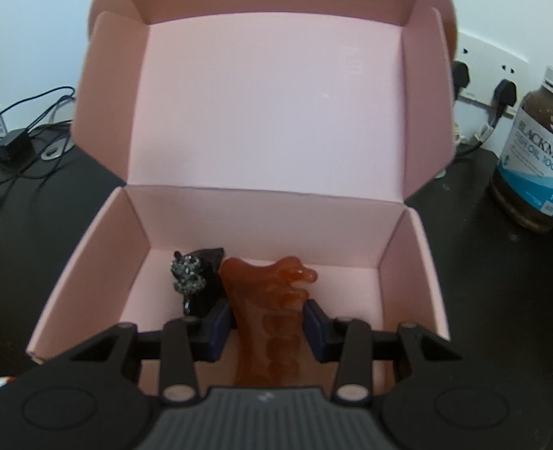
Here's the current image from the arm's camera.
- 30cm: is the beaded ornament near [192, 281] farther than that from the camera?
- No.
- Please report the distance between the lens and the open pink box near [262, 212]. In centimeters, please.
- ~16.6cm.
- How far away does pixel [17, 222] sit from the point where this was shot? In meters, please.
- ~0.226m.
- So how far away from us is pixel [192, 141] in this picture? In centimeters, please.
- ~15.6cm.
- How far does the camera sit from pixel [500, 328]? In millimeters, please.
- ~157mm.
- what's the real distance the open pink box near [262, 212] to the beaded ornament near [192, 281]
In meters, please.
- ~0.054m.
